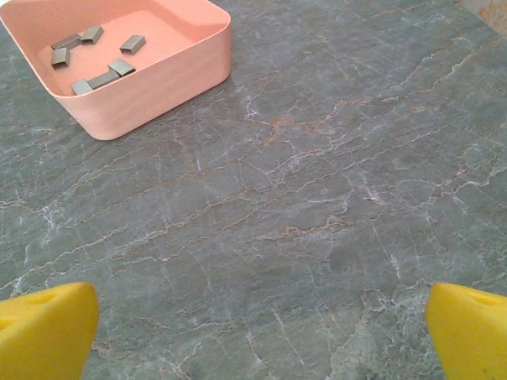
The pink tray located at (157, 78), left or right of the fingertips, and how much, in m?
Approximately 0.068 m left.
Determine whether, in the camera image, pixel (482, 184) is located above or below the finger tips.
In the camera image, pixel (482, 184) is above the finger tips.
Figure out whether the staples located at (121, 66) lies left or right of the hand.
Left, I think.
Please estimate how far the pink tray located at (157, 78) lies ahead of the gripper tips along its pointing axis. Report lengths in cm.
Approximately 15.0 cm.
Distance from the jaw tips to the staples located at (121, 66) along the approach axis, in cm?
Roughly 21.5 cm ahead of the tips.
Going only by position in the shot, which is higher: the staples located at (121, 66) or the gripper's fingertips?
The staples located at (121, 66) is higher in the shot.
